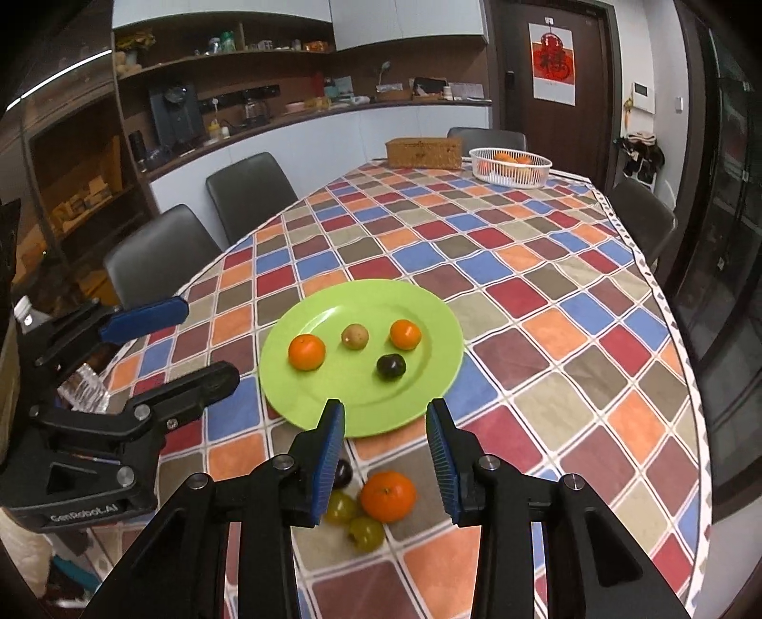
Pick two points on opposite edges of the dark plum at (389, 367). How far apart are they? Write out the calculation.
Actual size ≈ 2.8 cm
Endpoints: (376, 367), (406, 367)
Apparent size = 406 - 376 = 30 px
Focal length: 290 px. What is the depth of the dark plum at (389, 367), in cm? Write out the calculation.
Depth = focal length × actual size / apparent size = 290 × 2.8 / 30 = 27.1 cm
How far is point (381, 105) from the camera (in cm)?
160.4
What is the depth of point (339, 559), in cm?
17.2
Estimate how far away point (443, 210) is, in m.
0.60
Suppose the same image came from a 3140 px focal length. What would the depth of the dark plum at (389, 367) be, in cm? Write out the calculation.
Depth = focal length × actual size / apparent size = 3140 × 2.8 / 30 = 293.1 cm
